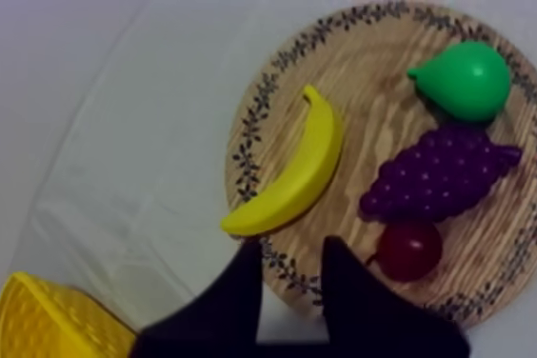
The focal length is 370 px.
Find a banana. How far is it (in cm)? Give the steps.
Pixel: (289, 176)
Edges: (254, 235), (333, 109)
Span in pixels = √((333 - 254)² + (235 - 109)²) = 149 px
Physical span ≈ 13.4 cm
Distance from the camera = focal length × physical span / span in pixels = 370 × 13.4 / 149 = 33.3 cm
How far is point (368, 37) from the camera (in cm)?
36.3
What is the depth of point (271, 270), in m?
0.33
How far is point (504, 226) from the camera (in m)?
0.28
